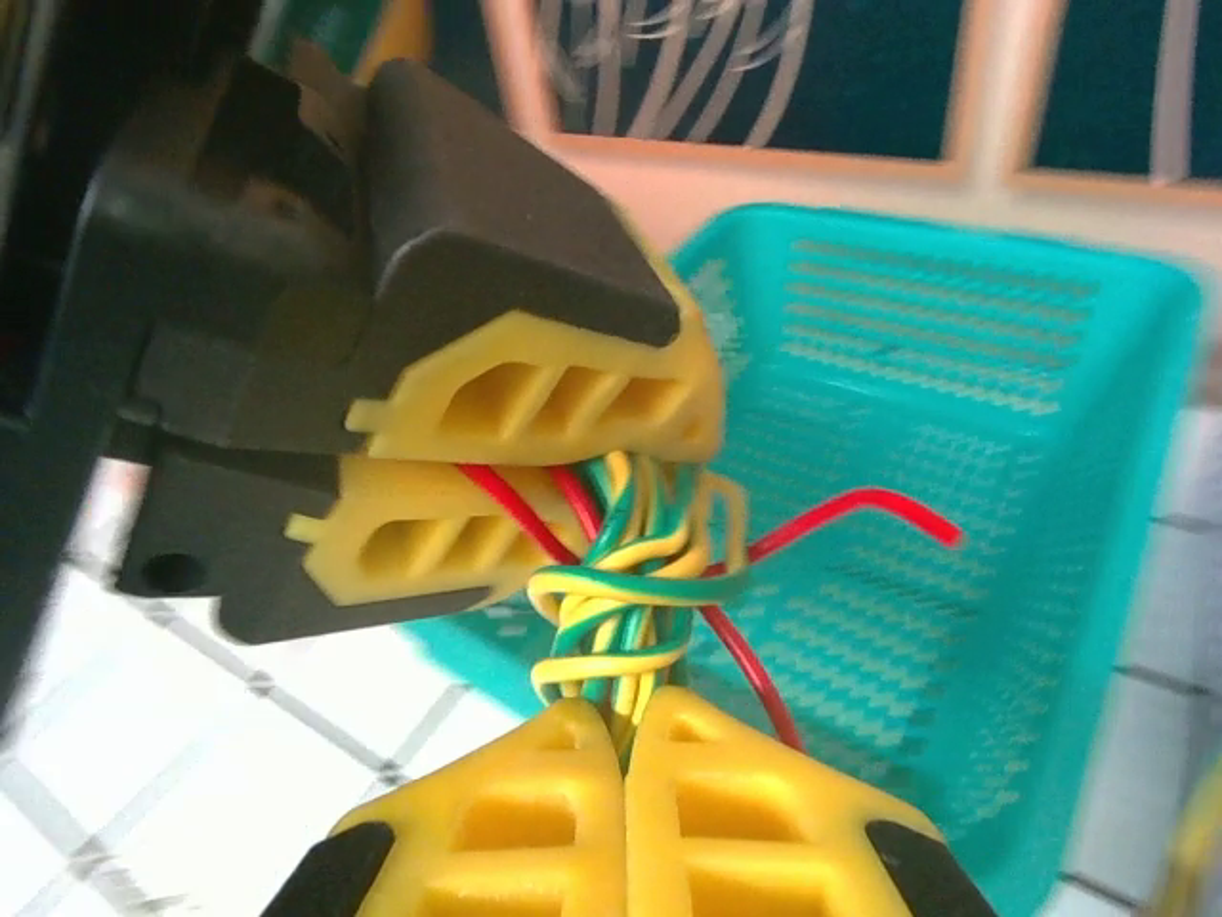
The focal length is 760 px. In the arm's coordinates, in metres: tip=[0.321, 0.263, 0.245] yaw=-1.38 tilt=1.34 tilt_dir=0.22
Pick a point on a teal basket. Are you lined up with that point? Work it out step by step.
Teal basket: at (995, 377)
Going straight down, the gripper lands at: (627, 744)
Offset right in the image ≈ 0.198 m
Offset up in the image ≈ 0.322 m
Image right, in the arm's axes = (cos(yaw), sin(yaw)) = (cos(-1.38), sin(-1.38)) = (0.190, -0.982)
Image up, in the arm's axes = (-sin(yaw), cos(yaw)) = (0.982, 0.190)
Move = offset right × image right + offset up × image up = 0.198 × (0.190, -0.982) + 0.322 × (0.982, 0.190) = (0.354, -0.133) m
Goal = tip + move = (0.321, 0.263) + (0.354, -0.133) = (0.675, 0.130) m
Length of the move = √(0.354² + (-0.133)²) = 0.378 m
Lined up (within 0.02 m)? 0.378 ≥ 0.02, so no
